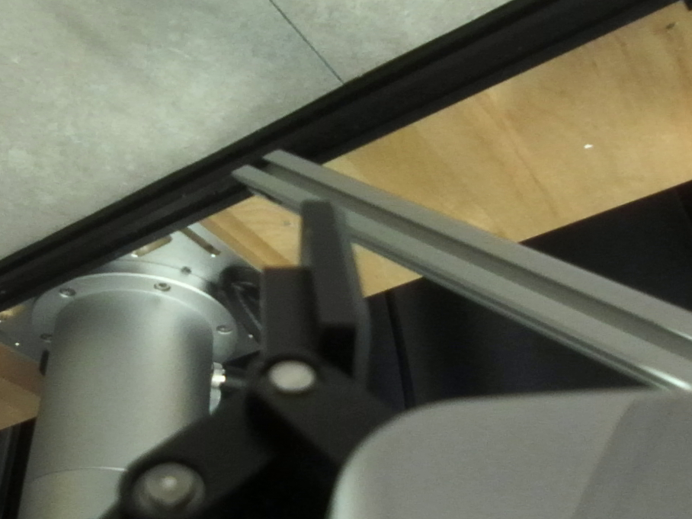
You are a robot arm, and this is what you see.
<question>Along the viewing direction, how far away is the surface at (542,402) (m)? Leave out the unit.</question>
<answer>0.09</answer>
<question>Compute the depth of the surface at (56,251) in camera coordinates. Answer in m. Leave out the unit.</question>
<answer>0.42</answer>
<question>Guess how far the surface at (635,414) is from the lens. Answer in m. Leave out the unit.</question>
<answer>0.09</answer>
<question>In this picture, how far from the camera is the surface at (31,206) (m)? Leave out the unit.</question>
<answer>0.40</answer>
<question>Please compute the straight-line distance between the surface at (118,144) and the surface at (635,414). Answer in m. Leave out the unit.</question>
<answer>0.32</answer>
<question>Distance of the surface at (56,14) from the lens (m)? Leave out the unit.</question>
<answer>0.31</answer>
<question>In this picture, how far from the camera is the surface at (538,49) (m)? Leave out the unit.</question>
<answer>0.33</answer>
